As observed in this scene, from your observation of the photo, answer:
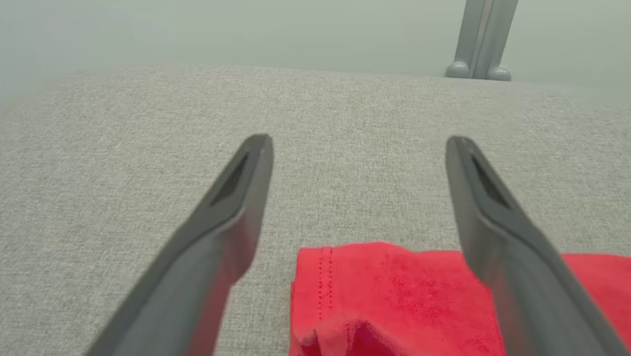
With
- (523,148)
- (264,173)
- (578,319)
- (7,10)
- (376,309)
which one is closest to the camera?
(578,319)

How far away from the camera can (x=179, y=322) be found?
2.62 inches

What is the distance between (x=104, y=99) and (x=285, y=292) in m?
0.258

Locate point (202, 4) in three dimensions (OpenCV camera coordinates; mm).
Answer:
(-182, -279, 686)

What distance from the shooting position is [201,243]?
76mm

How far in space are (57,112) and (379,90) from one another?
0.276 metres

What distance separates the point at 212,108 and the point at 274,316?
19.8 centimetres

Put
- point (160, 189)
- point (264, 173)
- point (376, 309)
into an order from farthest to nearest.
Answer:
point (160, 189), point (376, 309), point (264, 173)

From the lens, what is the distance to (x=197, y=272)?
72 mm

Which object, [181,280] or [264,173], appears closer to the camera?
[181,280]

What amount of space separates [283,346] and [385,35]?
591mm

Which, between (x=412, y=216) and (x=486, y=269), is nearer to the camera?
(x=486, y=269)

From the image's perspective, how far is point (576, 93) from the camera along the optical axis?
0.394 meters

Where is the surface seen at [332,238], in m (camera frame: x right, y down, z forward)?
(0.011, 0.034, 0.253)

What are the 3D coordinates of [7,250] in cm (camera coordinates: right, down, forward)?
(-17.2, 4.0, 25.7)

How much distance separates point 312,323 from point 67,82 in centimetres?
34.9

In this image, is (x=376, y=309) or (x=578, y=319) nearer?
(x=578, y=319)

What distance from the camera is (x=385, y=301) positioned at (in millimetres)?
210

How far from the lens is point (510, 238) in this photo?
75 millimetres

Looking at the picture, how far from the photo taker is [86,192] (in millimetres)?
290

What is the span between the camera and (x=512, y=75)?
0.710 m

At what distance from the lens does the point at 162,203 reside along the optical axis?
278 millimetres

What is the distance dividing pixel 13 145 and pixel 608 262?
40.1 cm
